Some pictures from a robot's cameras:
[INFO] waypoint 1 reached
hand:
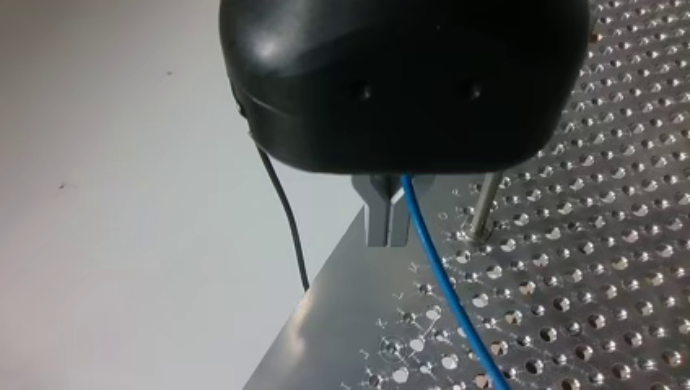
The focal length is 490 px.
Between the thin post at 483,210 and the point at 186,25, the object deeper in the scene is the point at 186,25.
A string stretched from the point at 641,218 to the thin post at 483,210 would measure 10.5 cm.
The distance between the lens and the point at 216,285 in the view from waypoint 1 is 104.6 cm.
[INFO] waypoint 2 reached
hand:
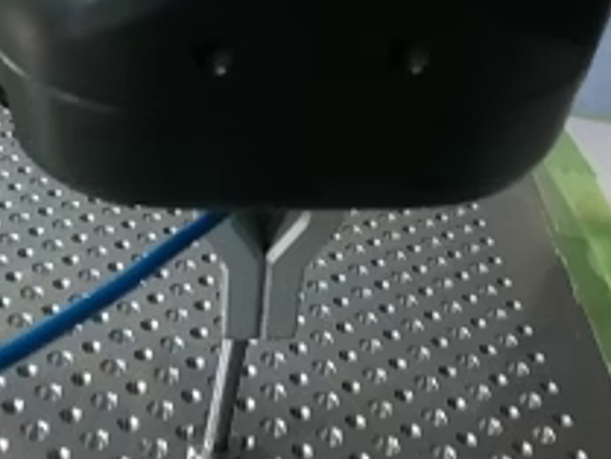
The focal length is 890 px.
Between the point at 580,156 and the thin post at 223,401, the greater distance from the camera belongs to the point at 580,156.
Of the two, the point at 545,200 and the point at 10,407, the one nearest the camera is the point at 10,407.
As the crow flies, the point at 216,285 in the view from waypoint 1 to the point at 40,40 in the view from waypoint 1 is 102.1 cm.
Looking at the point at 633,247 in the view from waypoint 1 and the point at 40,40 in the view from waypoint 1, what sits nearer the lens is the point at 633,247 in the view from waypoint 1.
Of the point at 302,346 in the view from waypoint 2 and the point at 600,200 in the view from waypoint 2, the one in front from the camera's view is the point at 302,346 in the view from waypoint 2.
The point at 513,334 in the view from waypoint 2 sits 39.5 cm from the camera.
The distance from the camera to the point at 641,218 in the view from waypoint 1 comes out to 30.3 cm.
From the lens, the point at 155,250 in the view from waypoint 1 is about 109.7 cm away.
